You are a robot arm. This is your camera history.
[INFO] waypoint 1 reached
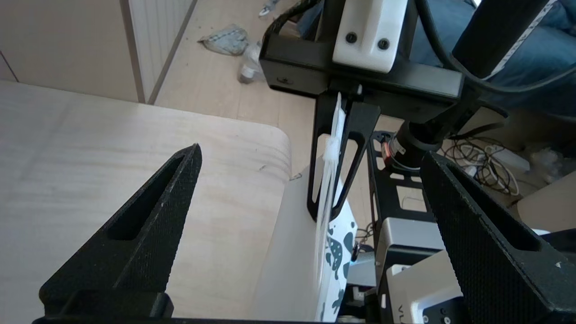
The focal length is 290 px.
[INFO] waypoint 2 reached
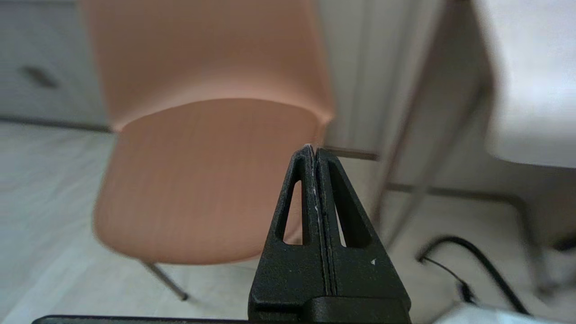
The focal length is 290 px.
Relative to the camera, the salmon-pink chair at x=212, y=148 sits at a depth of 59 cm.
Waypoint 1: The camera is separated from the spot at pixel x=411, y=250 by 49 cm.
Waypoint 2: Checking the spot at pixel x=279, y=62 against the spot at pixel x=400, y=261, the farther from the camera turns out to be the spot at pixel x=400, y=261.
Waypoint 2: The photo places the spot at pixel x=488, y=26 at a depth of 25 cm.
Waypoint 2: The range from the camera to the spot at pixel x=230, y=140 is 60 cm.
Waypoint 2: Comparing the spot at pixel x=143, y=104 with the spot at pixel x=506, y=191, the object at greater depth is the spot at pixel x=506, y=191.
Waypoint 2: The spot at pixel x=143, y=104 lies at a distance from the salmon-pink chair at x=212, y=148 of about 21 cm.
